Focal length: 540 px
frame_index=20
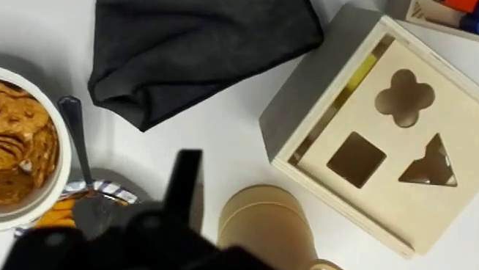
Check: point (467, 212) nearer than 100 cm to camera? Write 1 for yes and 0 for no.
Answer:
1
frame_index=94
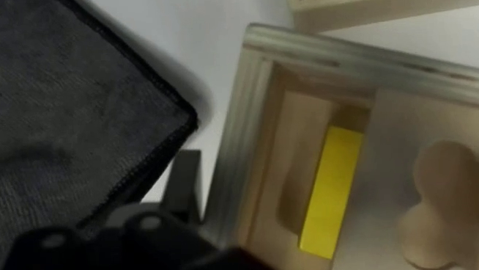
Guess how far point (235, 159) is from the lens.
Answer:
Point (235, 159) sits about 16.6 cm away.
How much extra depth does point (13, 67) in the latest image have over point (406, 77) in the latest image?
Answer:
14.7 cm more distance.
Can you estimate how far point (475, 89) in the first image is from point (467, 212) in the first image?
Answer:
I get 22.9 cm.
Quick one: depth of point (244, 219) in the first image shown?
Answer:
49.7 cm, roughly.
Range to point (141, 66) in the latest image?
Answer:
Depth: 28.2 cm.
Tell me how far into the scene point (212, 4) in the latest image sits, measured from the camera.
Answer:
I'd estimate 29.6 cm.
